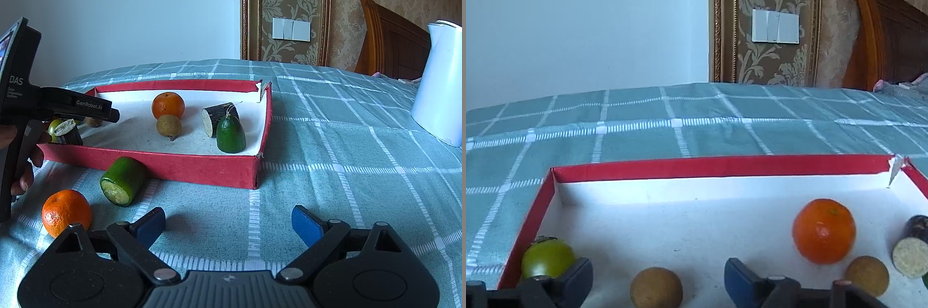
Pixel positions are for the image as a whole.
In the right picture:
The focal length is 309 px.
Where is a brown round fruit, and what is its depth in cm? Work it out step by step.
Position in the image: (656, 292)
Opposite edges: (631, 300), (681, 282)
Size in the image = √((681 − 631)² + (300 − 282)²) = 53 px
Real size ≈ 2.7 cm
Depth = focal length × real size ÷ size in the image = 309 × 2.7 ÷ 53 = 15.7 cm
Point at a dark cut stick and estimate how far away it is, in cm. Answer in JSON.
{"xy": [916, 247], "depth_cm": 14.6}
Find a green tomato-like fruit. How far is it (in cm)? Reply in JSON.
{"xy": [547, 257], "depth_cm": 15.3}
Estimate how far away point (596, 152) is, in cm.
31.4
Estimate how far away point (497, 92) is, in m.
0.626
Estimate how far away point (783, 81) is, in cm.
80.2
